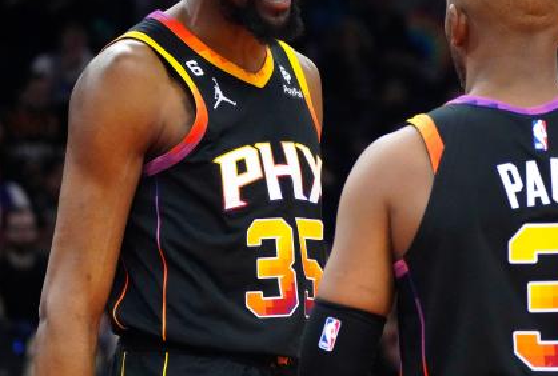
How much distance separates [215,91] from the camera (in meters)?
4.66

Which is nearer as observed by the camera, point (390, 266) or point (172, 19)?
point (390, 266)

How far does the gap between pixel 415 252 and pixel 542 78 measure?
0.43 m

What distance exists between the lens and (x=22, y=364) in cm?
1190

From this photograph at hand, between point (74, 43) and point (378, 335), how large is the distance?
10747 mm

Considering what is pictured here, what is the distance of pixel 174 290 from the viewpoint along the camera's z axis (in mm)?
4548

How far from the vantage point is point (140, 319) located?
4.57 m

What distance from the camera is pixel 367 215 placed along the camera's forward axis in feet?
12.3

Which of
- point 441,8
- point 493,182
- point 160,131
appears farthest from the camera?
point 441,8

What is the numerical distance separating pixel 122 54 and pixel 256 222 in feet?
1.60

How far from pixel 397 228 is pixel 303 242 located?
3.09 feet

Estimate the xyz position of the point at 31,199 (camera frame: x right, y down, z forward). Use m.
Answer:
(-1.61, 0.07, 13.20)

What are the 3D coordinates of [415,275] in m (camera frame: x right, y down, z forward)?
(0.26, 0.16, 3.78)

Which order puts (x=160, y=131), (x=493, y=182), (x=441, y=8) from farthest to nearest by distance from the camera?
(x=441, y=8) → (x=160, y=131) → (x=493, y=182)

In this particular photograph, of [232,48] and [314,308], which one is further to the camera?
[232,48]

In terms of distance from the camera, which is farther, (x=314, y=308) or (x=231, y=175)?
(x=231, y=175)

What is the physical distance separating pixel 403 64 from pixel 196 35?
1083 cm

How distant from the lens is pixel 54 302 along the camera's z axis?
14.7 feet

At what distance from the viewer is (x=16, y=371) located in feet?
39.2

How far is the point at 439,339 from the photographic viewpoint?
3.76 m

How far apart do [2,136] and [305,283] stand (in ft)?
29.3

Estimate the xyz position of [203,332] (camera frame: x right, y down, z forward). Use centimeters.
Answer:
(-17, 32, 451)

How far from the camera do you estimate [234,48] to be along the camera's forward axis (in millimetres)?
4772
